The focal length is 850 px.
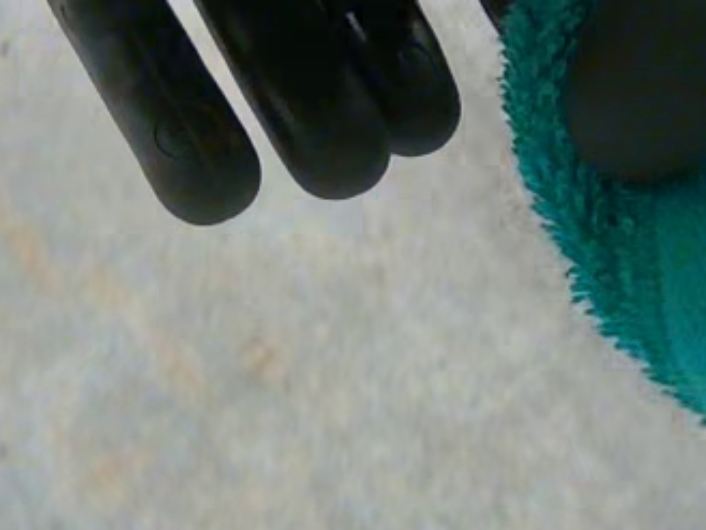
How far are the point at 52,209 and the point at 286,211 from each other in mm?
188

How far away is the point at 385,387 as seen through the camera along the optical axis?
680 mm

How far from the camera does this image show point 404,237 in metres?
0.697

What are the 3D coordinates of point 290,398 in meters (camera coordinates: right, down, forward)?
(-0.048, 0.104, 0.681)

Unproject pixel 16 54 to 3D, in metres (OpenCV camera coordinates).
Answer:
(-0.282, -0.178, 0.724)

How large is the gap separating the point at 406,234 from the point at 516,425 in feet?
0.582

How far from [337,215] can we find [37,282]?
244 mm

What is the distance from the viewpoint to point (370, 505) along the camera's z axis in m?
0.668

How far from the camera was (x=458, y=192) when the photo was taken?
702 mm

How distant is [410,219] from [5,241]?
1.070 ft

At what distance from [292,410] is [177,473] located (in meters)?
0.099

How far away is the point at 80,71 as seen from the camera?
2.369 feet

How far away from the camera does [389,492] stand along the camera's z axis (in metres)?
0.669

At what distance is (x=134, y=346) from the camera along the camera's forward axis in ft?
2.260

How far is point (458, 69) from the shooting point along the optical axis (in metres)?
0.718

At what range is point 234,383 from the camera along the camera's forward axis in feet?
2.241

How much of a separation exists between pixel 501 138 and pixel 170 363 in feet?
1.074

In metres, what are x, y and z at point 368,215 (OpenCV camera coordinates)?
(0.013, -0.042, 0.701)
